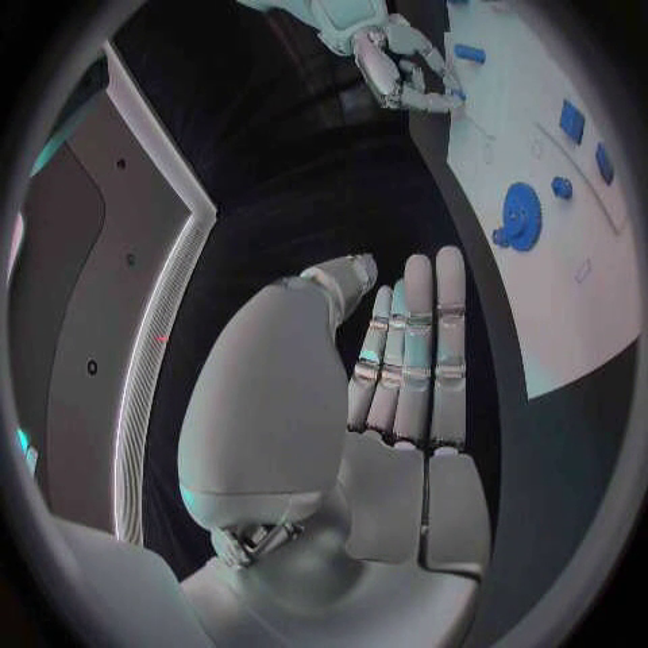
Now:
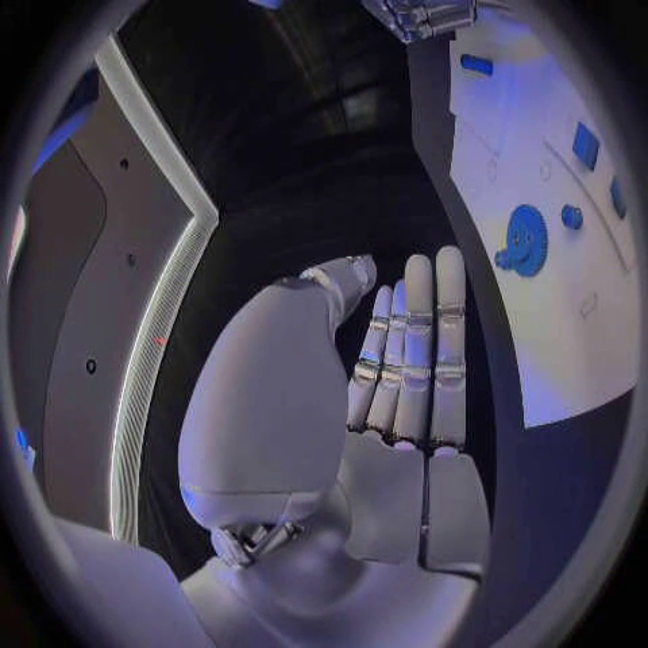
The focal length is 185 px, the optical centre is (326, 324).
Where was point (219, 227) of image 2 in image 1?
[217, 224]
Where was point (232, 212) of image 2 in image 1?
[231, 209]
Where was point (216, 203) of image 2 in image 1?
[214, 200]
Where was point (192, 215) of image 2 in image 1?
[190, 213]
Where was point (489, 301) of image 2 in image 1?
[489, 283]
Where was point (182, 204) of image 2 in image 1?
[181, 202]
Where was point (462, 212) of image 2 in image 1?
[460, 198]
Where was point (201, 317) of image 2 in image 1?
[202, 315]
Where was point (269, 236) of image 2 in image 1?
[268, 231]
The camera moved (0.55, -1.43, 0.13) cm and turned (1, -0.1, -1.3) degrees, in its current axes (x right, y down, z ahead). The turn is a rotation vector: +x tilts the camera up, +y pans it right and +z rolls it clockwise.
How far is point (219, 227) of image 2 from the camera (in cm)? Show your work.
In image 1: (217, 224)
Lens distortion: too large to triangulate
Depth by eye ≈ 130.1 cm
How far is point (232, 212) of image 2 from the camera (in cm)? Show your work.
In image 1: (231, 209)
Lens distortion: too large to triangulate
Depth by eye ≈ 127.9 cm
